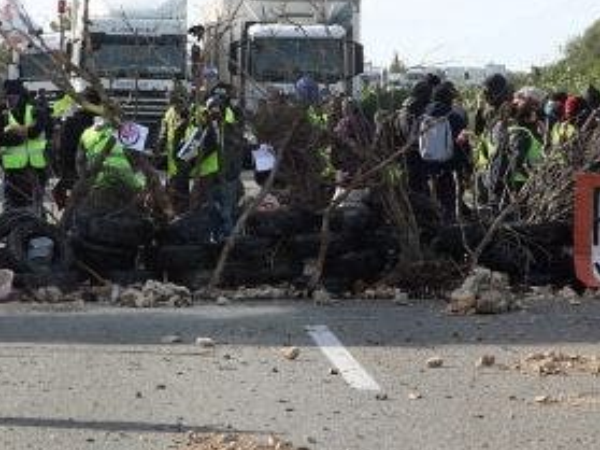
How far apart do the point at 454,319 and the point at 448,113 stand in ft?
18.1

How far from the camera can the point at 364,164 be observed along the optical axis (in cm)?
1966

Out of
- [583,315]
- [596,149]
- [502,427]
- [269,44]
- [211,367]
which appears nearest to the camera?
[502,427]

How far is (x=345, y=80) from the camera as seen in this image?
1278 inches

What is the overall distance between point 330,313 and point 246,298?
1.47 meters

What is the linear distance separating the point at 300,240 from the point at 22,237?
2.44 m

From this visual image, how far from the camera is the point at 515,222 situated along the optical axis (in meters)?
19.5

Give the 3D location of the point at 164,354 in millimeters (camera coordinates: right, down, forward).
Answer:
(-880, 838, 14272)

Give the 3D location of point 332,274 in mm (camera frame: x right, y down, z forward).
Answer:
(278, 426, 18940)

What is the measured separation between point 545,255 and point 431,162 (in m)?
3.12

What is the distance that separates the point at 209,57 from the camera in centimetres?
2635

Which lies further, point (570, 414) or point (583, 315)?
point (583, 315)

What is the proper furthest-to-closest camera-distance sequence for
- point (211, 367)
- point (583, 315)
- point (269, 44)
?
point (269, 44), point (583, 315), point (211, 367)

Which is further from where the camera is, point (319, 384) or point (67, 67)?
point (67, 67)

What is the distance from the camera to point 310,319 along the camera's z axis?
55.2 ft

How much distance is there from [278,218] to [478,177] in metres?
4.09

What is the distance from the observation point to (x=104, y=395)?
39.7ft

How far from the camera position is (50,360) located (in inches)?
545

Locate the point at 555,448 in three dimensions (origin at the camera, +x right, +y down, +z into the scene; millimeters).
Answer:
(1187, 1038, 10213)

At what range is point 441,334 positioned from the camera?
15619 mm

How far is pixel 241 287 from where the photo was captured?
62.5 ft

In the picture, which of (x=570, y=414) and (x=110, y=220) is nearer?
(x=570, y=414)

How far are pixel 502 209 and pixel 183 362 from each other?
6634 mm
